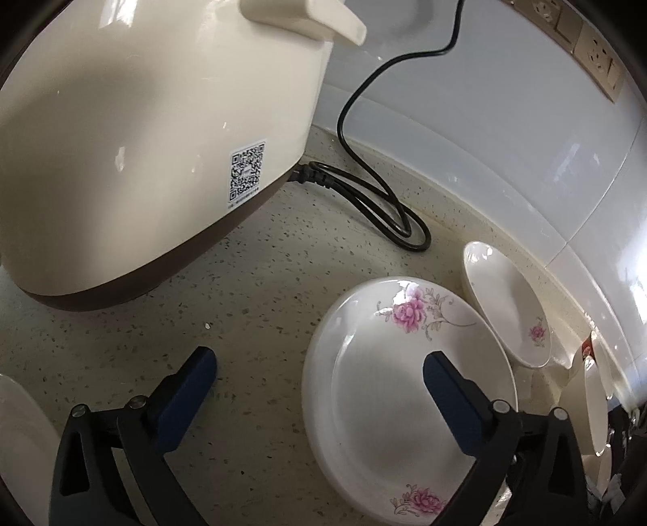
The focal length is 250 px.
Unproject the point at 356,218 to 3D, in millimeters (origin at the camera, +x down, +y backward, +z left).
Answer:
(-54, -222, -34)

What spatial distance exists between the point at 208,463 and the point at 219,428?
18 millimetres

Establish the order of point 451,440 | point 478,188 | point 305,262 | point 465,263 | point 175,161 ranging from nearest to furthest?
point 175,161
point 451,440
point 305,262
point 465,263
point 478,188

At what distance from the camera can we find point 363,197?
0.20 metres

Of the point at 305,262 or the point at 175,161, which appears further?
the point at 305,262

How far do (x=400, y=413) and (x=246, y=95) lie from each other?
0.551 feet

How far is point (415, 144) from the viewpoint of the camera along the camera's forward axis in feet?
0.78

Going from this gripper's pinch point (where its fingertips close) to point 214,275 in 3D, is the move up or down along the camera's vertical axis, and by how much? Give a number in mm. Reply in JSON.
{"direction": "up", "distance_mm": 36}

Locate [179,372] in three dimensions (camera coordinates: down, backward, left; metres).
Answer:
(0.037, -0.082, 0.055)

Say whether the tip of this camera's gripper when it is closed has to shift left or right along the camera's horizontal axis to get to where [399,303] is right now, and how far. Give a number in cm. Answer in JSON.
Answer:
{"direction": "right", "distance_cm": 4.9}

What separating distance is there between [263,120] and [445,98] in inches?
8.68

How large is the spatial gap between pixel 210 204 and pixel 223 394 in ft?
0.28

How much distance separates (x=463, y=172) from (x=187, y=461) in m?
0.34

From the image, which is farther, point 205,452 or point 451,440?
point 451,440

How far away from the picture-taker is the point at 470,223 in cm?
25.8

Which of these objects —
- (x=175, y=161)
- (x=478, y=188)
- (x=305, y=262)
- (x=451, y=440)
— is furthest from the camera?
(x=478, y=188)

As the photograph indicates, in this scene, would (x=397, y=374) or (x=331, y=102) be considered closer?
(x=397, y=374)

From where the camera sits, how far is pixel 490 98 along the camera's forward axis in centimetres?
16.4

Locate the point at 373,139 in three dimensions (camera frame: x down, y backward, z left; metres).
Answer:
(-0.161, -0.254, -0.063)

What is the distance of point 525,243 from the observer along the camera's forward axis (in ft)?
0.81

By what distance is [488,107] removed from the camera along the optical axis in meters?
0.17

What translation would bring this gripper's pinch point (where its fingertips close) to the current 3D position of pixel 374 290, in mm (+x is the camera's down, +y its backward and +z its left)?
(-28, -5, -31)

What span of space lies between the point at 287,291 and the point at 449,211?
0.738ft

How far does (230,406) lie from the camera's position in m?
0.10

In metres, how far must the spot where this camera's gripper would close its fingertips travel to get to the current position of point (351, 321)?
0.02

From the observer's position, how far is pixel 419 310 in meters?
0.15

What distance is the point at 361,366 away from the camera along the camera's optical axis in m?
0.13
